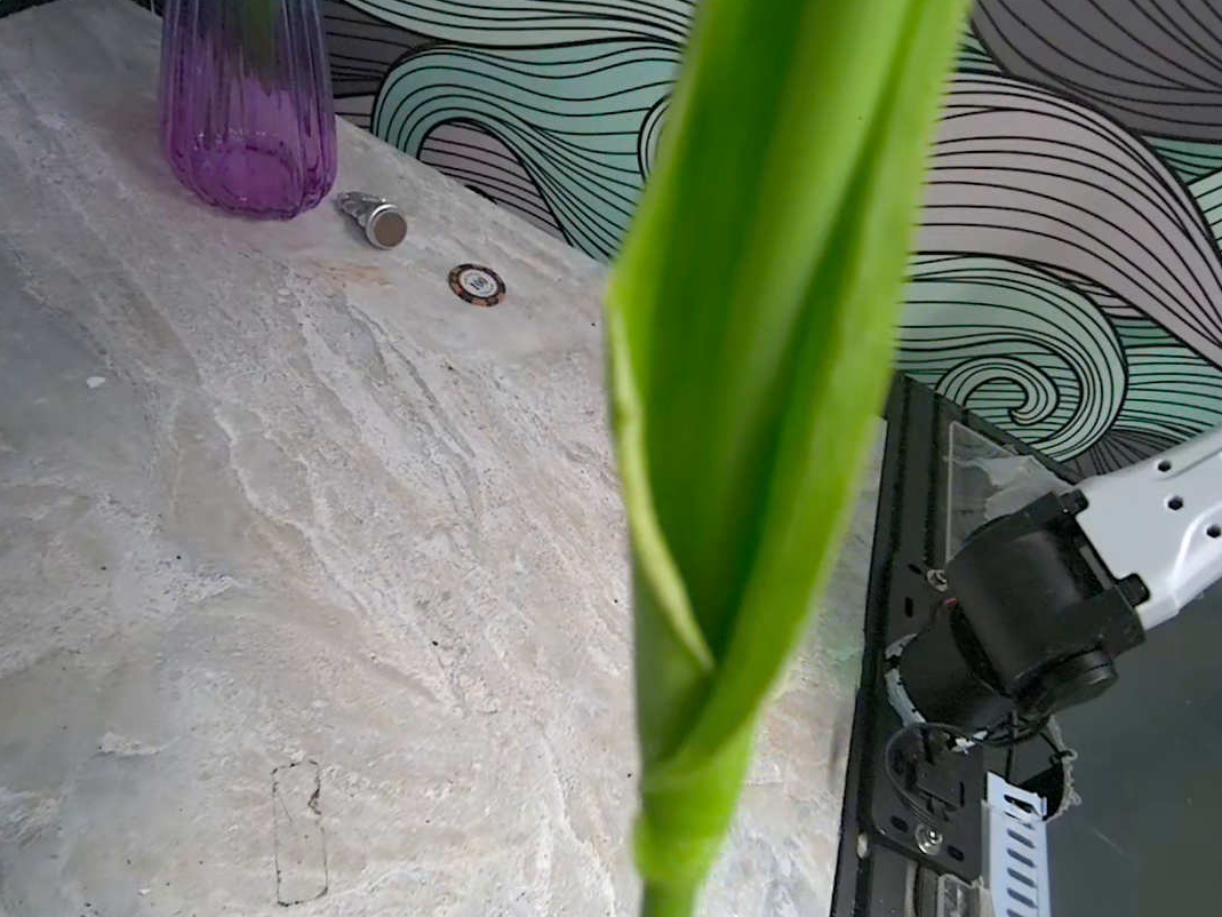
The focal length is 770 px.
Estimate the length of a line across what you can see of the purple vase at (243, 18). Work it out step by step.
True size ≈ 8.6 cm
Edge pixels: (164, 18), (320, 18)
Apparent size = 320 - 164 = 156 px
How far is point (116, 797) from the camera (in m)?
0.31
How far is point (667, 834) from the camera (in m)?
0.06
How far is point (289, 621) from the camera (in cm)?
37.7
